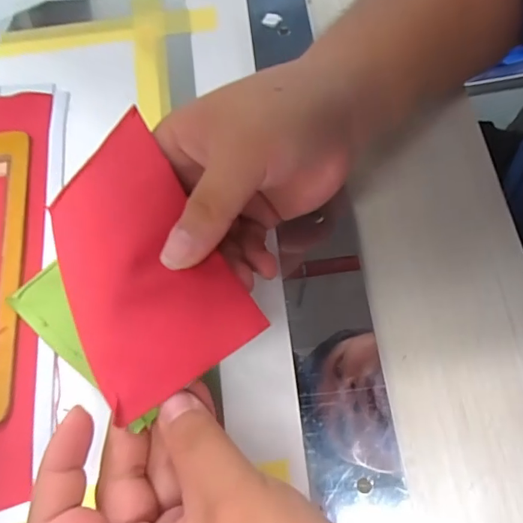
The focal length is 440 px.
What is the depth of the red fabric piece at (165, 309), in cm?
21.5
